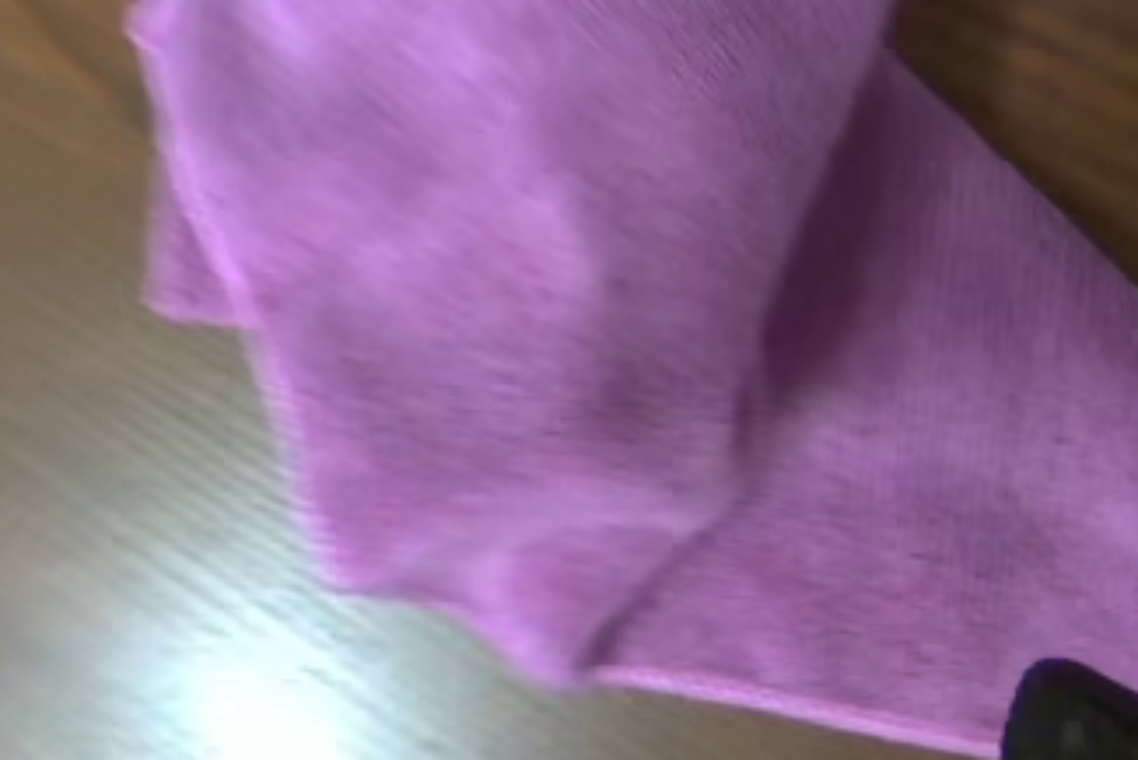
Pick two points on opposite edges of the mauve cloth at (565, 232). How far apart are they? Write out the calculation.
True span ≈ 17.4 cm
Opposite edges: (155, 232), (1076, 232)
Span in the image = 1076 - 155 = 921 px
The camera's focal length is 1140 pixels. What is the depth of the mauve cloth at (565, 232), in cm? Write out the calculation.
Depth = focal length × true span / span in the image = 1140 × 17.4 / 921 = 21.5 cm
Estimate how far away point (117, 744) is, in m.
0.243
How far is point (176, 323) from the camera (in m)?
0.240
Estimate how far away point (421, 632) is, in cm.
22.4
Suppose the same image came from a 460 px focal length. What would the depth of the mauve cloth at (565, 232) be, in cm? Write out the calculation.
Depth = focal length × true span / span in the image = 460 × 17.4 / 921 = 8.7 cm
